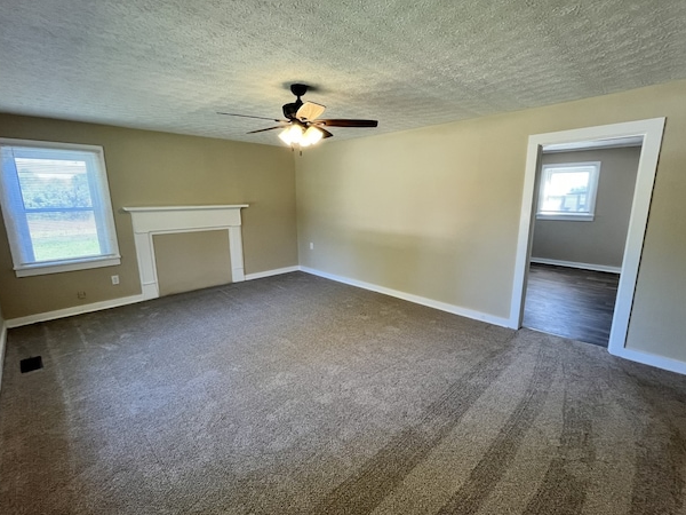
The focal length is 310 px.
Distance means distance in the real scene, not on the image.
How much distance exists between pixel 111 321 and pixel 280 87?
3.26 meters

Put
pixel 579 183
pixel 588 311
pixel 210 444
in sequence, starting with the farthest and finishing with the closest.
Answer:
pixel 579 183 > pixel 588 311 > pixel 210 444

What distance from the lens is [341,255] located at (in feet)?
17.4

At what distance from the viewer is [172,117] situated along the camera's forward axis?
3536mm

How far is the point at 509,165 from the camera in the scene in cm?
324

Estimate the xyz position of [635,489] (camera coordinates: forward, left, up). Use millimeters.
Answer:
(1521, -1472, -1167)

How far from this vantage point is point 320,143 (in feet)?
17.0

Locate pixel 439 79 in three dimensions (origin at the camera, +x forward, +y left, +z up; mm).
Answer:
(2313, -715, 1307)

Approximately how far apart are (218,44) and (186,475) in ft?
7.79

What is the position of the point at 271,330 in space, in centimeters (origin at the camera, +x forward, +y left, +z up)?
(345, 78, -80)

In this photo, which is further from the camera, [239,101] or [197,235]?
[197,235]

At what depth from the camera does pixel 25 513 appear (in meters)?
1.47

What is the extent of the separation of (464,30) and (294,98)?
166 centimetres

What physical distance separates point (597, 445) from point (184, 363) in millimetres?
3070

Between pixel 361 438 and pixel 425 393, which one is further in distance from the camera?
pixel 425 393

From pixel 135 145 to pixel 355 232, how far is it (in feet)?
10.4

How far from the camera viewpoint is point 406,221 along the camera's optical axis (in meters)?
4.28

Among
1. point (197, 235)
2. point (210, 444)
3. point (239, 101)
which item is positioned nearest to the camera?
point (210, 444)

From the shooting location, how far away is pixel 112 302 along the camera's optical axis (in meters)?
4.19

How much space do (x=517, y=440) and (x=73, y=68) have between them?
12.2 ft

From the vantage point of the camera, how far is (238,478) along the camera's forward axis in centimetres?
164

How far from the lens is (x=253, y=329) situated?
3.48 metres
